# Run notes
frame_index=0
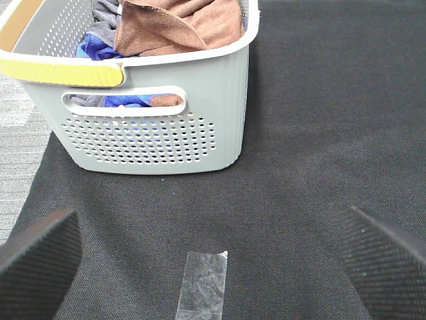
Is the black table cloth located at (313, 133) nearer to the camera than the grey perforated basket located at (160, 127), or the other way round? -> The grey perforated basket
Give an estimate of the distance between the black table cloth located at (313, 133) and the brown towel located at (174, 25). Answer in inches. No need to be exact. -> 10 in
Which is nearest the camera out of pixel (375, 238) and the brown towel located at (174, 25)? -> Pixel (375, 238)
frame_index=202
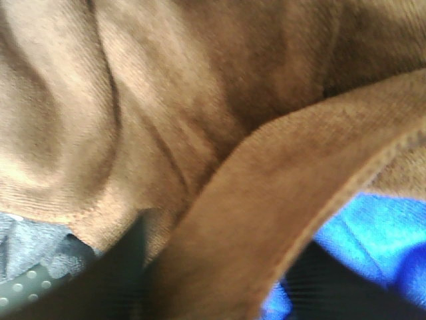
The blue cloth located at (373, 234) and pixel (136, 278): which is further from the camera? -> The blue cloth located at (373, 234)
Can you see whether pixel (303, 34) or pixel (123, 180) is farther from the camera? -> Pixel (123, 180)
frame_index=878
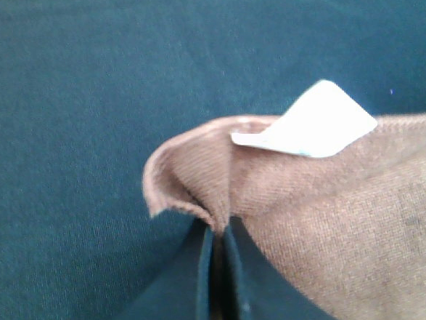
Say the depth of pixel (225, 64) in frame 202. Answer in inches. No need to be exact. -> 5 in
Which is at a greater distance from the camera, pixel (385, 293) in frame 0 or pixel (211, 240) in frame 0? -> Pixel (211, 240) in frame 0
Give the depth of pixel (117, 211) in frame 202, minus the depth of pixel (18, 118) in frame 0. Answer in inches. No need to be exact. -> -58 in
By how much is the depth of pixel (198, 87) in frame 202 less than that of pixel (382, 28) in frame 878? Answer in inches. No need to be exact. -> 10 in
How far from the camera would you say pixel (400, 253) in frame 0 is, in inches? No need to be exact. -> 4 in
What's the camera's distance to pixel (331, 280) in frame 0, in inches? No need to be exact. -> 13 in
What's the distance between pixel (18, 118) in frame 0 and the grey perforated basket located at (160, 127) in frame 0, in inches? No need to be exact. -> 61 in
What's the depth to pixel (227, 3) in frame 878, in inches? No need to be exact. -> 15 in
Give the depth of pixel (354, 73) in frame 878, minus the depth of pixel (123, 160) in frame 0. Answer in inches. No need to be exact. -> -3 in
